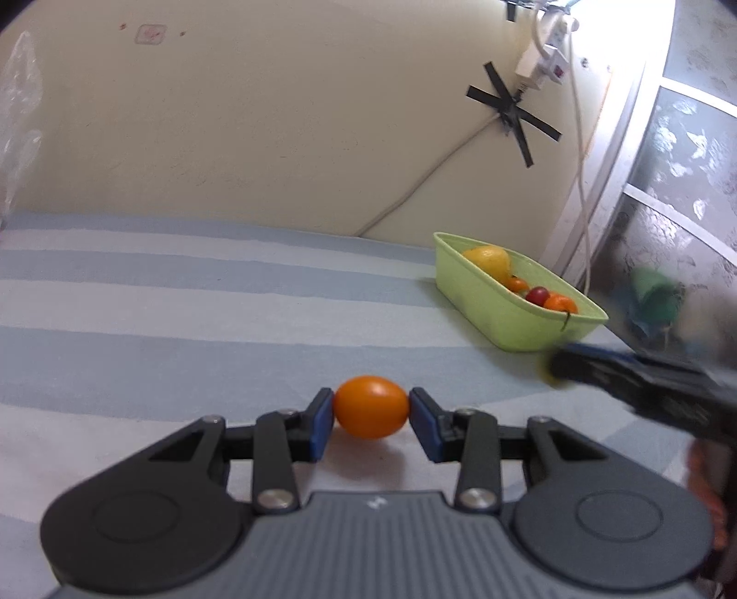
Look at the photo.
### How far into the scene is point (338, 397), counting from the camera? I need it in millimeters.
Roughly 148 mm.

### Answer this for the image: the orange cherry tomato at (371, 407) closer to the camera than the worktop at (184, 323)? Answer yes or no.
Yes

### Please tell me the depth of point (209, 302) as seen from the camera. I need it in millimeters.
Roughly 229 mm.

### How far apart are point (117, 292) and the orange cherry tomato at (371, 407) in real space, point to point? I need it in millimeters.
Roughly 205 mm in a straight line.

